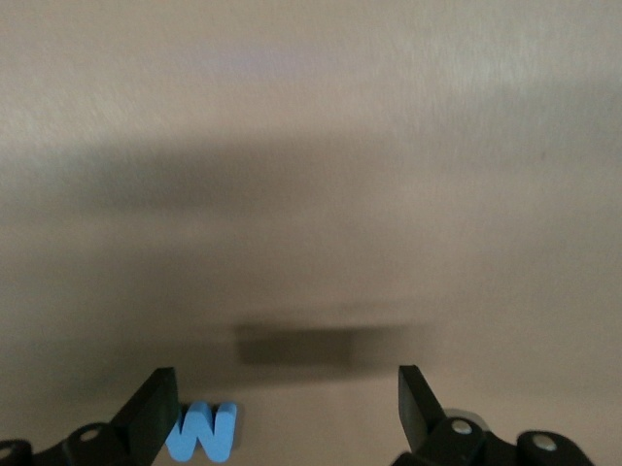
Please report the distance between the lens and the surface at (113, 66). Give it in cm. 15.0 cm.
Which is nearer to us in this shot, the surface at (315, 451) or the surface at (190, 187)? The surface at (190, 187).
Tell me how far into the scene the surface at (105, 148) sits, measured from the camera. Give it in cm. 15.8 cm.
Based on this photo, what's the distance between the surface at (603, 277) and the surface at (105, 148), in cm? 22.5 cm.
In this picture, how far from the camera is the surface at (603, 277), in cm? 16.7 cm.
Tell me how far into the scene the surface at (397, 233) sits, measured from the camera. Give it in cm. 16.4 cm.
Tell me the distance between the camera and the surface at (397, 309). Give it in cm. 17.4 cm.
